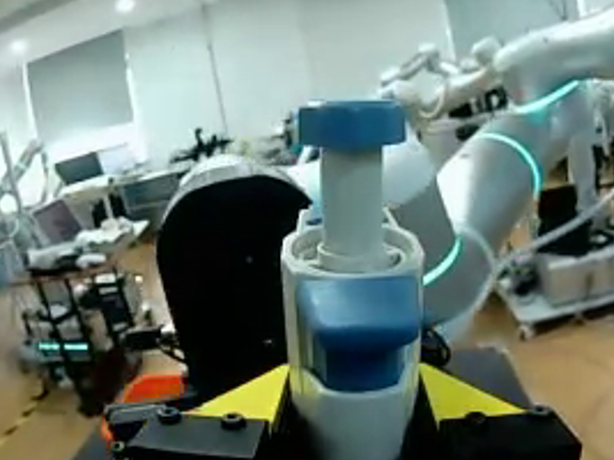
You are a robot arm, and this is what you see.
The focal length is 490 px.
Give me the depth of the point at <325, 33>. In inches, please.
195.7 inches
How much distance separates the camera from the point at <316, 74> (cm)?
509.1 centimetres
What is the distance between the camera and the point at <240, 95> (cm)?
524.1 centimetres
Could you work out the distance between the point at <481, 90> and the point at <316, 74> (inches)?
146.5 inches
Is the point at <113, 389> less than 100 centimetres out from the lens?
no
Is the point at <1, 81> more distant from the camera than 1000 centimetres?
no
